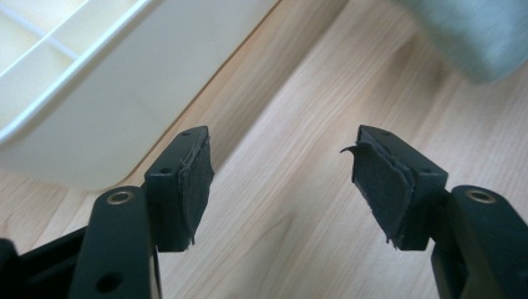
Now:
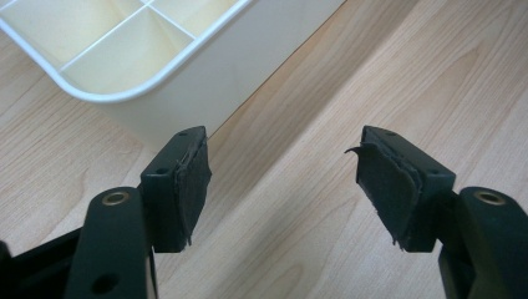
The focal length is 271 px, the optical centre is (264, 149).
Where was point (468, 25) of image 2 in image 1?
[403, 17]
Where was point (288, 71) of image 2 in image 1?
[218, 86]
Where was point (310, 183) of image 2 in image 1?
[243, 204]
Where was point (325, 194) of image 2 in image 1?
[259, 215]
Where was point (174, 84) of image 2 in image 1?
[47, 127]
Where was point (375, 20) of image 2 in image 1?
[307, 22]
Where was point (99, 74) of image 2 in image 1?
[1, 116]
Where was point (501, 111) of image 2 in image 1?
[439, 104]
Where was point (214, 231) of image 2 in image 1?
hidden
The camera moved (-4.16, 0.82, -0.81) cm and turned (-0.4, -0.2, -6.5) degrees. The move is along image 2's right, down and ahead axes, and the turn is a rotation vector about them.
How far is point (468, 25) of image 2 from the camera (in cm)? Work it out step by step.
Match in image 1: (403, 17)
Lens distortion: small
Corrected for the turn = (403, 17) rotated by (0.4, 0.2, 6.5) degrees = (419, 31)
Parallax in x = 419 - 468 = -49 px
Pixels from centre = 419 - 264 = 155 px
Depth = (focal length * move right - pixels from centre * move ahead) / parallax = (271 * (-4.16) - 155 * (-0.81)) / (-49) = (-1127.36 - (-125.55)) / (-49) = -1001.81 / (-49) = 20.4 cm
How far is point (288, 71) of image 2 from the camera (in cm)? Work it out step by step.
Match in image 1: (218, 86)
Lens distortion: small
Corrected for the turn = (218, 86) rotated by (0.4, 0.2, 6.5) degrees = (226, 79)
Parallax in x = 226 - 288 = -62 px
Pixels from centre = 226 - 264 = -38 px
Depth = (focal length * move right - pixels from centre * move ahead) / parallax = (271 * (-4.16) - (-38) * (-0.81)) / (-62) = (-1127.36 - 30.78) / (-62) = -1158.14 / (-62) = 18.7 cm
